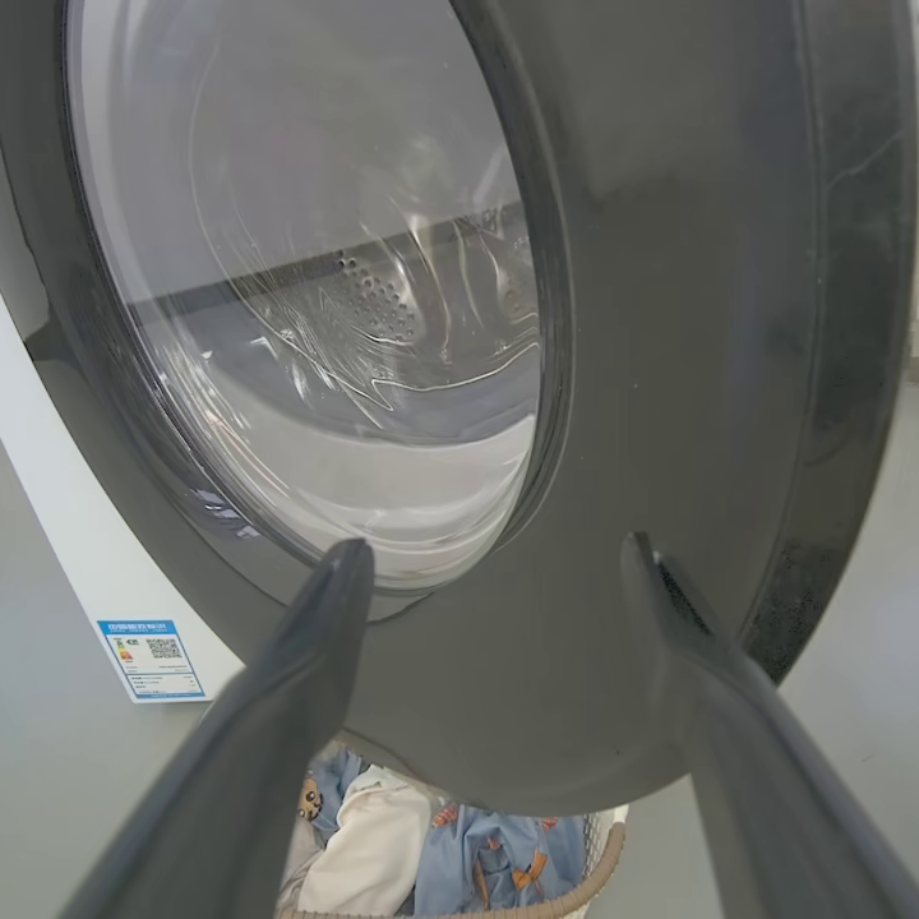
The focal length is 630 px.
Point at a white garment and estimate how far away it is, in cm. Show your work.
Position in the image: (360, 876)
Edges: (333, 834), (415, 875)
Size in the image = sqrt((415 - 333)**2 + (875 - 834)**2) = 92 px
Real size ~ 6.3 cm
Distance = focal length * real size / size in the image = 630 * 6.3 / 92 = 43.1 cm
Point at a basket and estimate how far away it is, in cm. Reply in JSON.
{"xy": [599, 859], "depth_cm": 38.3}
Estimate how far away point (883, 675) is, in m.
0.662
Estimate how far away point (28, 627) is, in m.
0.691
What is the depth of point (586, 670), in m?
0.184
